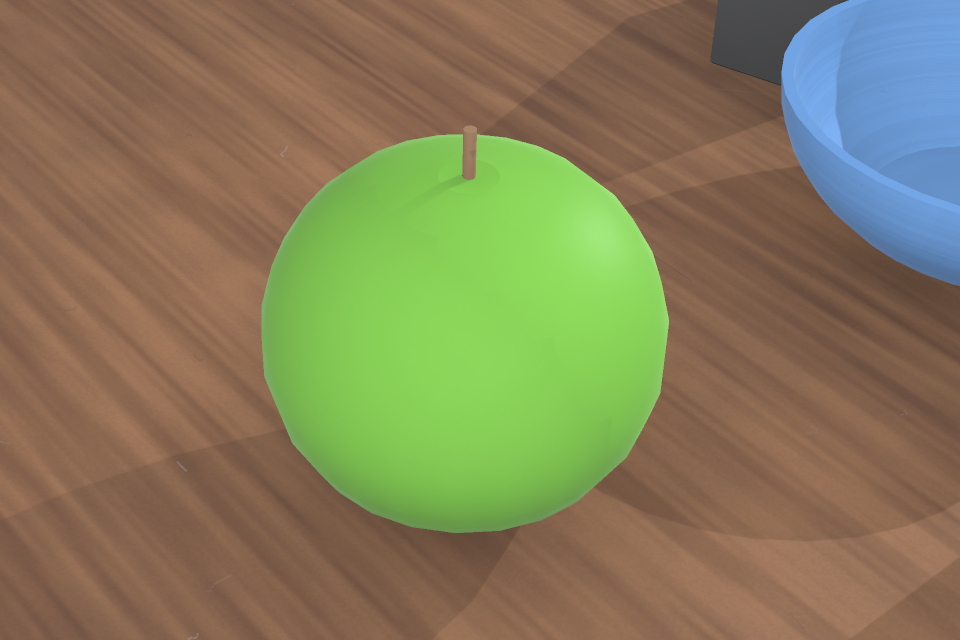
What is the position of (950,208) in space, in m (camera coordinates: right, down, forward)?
(0.104, -0.025, 0.369)

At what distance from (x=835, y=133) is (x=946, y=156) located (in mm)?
34

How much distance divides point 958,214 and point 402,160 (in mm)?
130

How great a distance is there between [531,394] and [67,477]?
0.112 m

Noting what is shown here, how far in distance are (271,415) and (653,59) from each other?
188mm

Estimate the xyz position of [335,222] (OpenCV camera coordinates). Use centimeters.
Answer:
(-2.7, -1.8, 31.0)

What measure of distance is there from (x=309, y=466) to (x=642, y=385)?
0.266 feet

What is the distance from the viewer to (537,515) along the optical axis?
32.1cm

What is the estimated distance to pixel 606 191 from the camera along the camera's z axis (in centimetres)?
32.8

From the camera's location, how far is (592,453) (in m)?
0.311

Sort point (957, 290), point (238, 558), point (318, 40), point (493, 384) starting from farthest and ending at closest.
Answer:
point (318, 40)
point (957, 290)
point (238, 558)
point (493, 384)

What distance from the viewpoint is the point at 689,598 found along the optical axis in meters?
0.330

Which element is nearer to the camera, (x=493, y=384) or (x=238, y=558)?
(x=493, y=384)

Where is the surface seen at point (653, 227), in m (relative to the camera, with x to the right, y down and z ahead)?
(0.044, -0.024, 0.429)

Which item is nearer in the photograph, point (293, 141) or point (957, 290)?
point (957, 290)

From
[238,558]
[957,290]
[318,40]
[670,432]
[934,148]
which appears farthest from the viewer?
[318,40]

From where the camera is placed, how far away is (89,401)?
0.371 meters

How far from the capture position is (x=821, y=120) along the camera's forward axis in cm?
43.8

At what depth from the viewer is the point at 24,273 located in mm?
407

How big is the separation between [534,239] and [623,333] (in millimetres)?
24

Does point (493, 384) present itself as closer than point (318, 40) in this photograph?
Yes

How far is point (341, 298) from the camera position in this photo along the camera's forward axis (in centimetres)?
30.2

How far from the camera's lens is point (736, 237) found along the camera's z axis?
42.7cm
